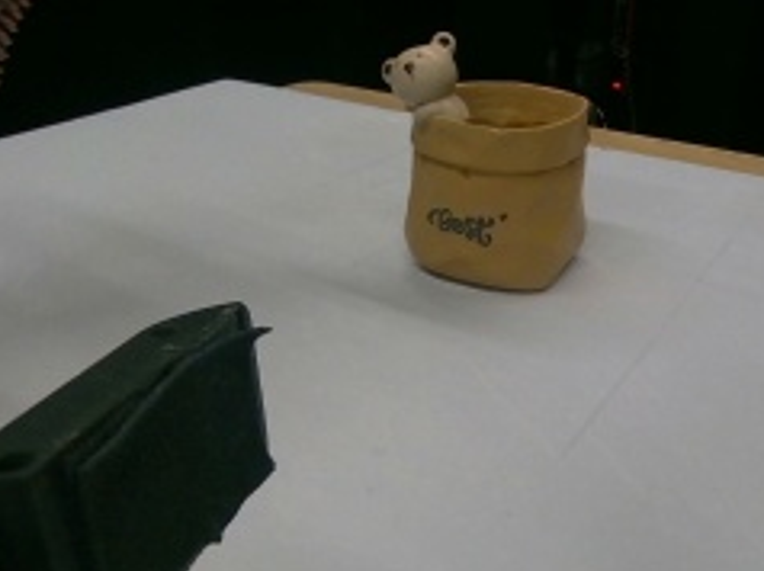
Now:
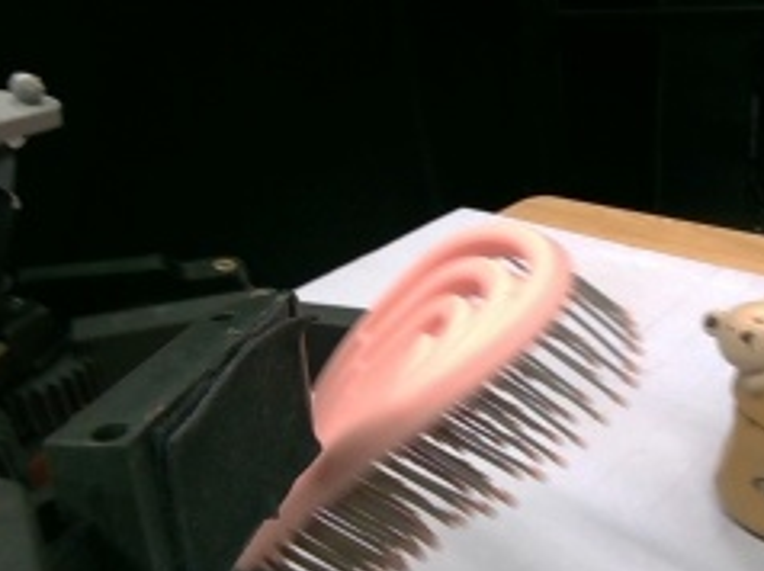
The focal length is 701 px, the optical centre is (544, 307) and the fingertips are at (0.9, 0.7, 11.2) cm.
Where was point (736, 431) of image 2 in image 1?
[414, 173]
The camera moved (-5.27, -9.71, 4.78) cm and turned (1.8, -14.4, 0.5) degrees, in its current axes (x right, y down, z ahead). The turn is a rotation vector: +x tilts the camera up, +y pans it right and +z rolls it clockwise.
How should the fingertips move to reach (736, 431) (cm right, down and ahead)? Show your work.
In image 1: (414, 173)
Lens distortion: small
Corrected for the turn = (414, 173) rotated by (-1.8, 14.4, -0.5) degrees = (591, 198)
Parallax in y = 198 - 431 = -233 px
Pixels from centre = 198 - 307 = -109 px
Depth = (focal length * move down - pixels from centre * move ahead) / parallax = (701 * (-9.71) - (-109) * 4.78) / (-233) = (-6806.71 - (-521.02)) / (-233) = -6285.69 / (-233) = 27.0 cm
Right of the camera = (x - centre x) * depth / focal length = (736 - 544) * 27.0 / 701 = 7.4 cm
Down from the camera = (y - centre y) * depth / focal length = (431 - 307) * 27.0 / 701 = 4.8 cm
From the fingertips = (right, down, depth) - fingertips = (7.4, 4.8, 27.0) - (0.9, 0.7, 11.2) = (6.5, 4.1, 15.8) cm
Is that point where the fingertips would close? no
